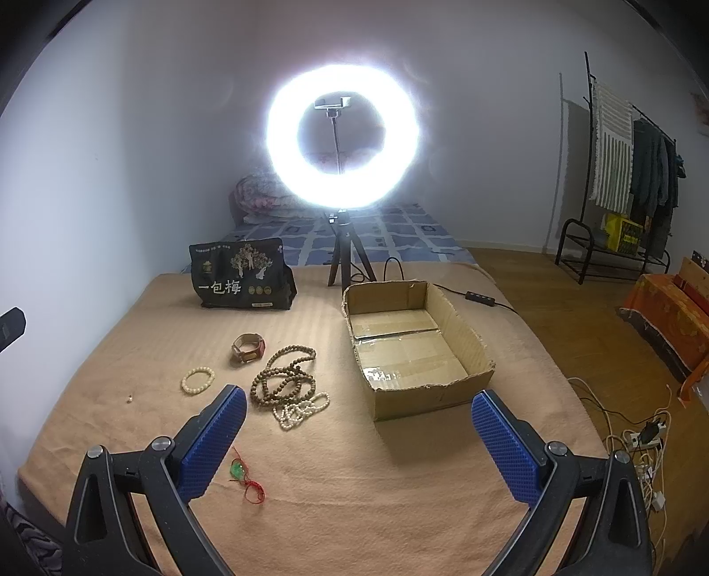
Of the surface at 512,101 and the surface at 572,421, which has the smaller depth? surface at 572,421
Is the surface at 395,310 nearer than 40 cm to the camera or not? no
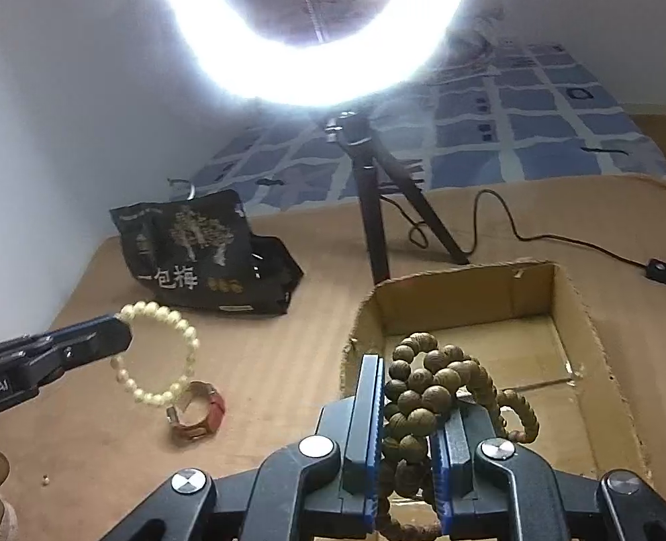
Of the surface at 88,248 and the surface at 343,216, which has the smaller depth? surface at 343,216
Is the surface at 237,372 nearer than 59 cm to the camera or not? yes
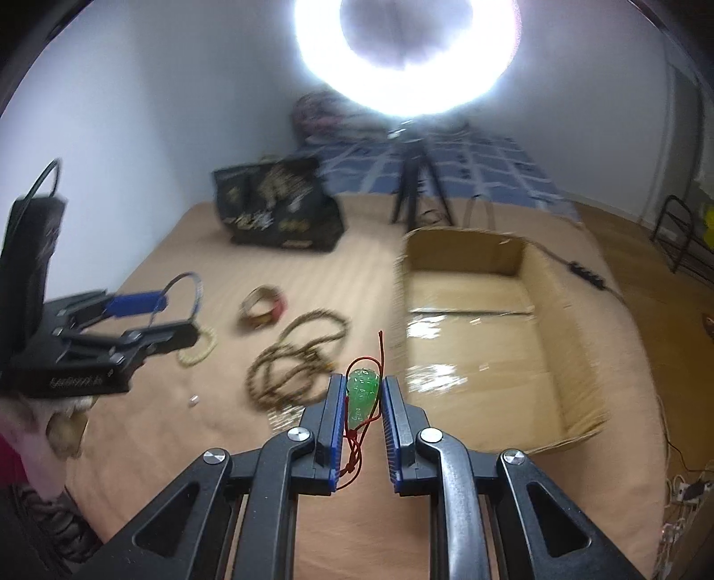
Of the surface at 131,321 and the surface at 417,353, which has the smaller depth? surface at 417,353
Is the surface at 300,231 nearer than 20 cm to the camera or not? no
